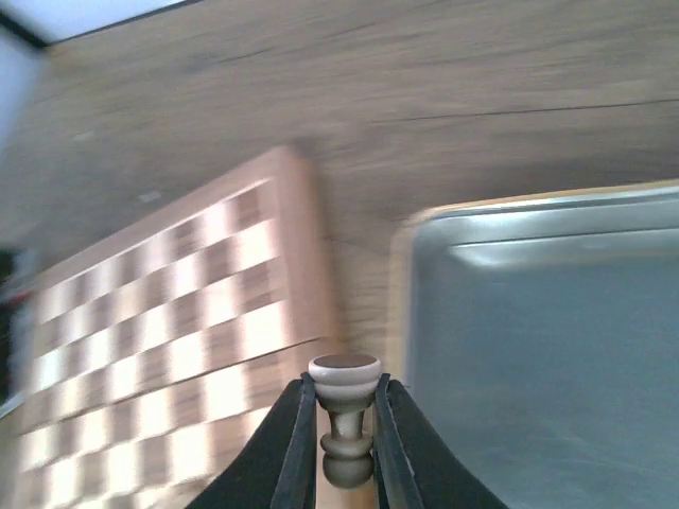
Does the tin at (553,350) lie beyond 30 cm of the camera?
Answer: no
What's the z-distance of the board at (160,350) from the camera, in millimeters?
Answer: ~286 mm
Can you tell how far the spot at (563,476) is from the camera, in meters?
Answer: ~0.180 m
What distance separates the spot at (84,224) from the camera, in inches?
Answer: ~16.9 in
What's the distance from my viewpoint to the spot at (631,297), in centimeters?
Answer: ~18.8 cm
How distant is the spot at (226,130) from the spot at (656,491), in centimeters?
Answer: ~36.6 cm
